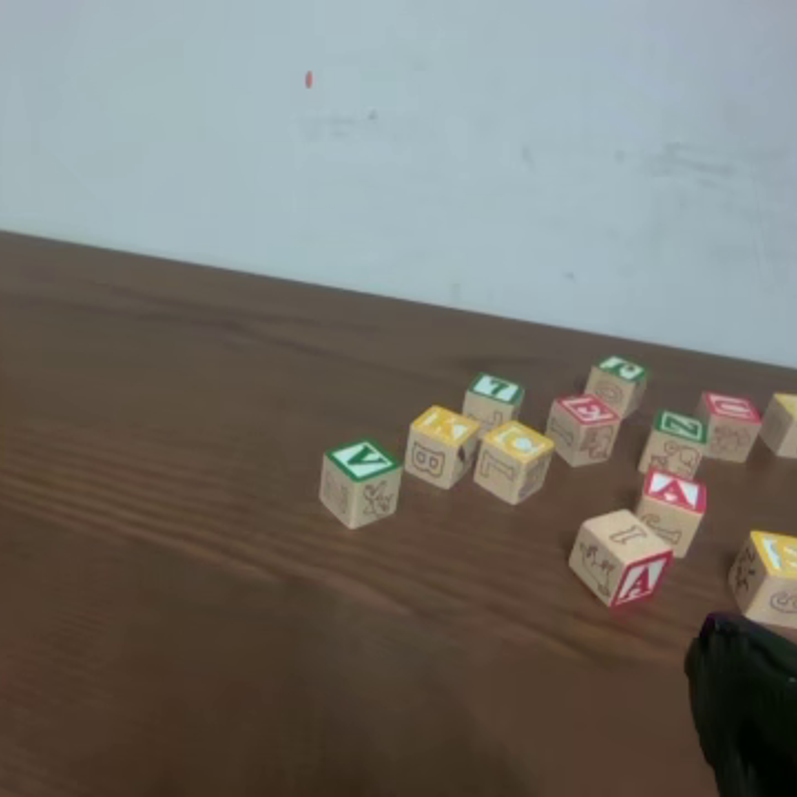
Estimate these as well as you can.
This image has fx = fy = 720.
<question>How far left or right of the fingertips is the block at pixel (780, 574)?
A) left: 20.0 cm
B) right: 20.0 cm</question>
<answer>B)</answer>
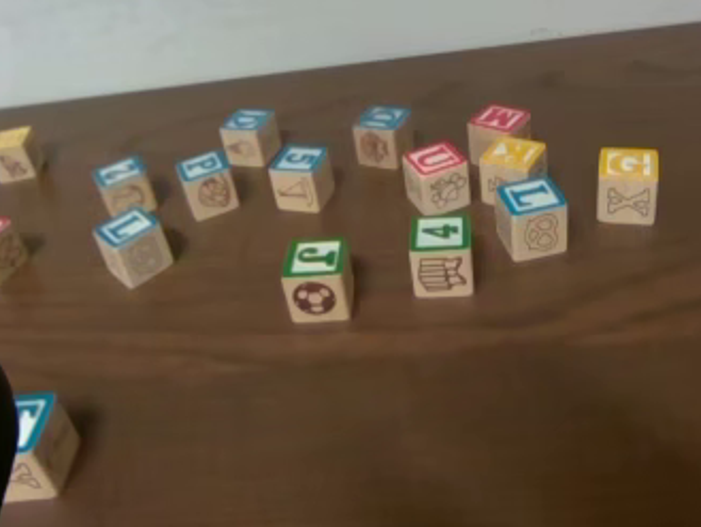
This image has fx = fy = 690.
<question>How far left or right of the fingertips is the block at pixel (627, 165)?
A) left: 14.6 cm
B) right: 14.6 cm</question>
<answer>B)</answer>
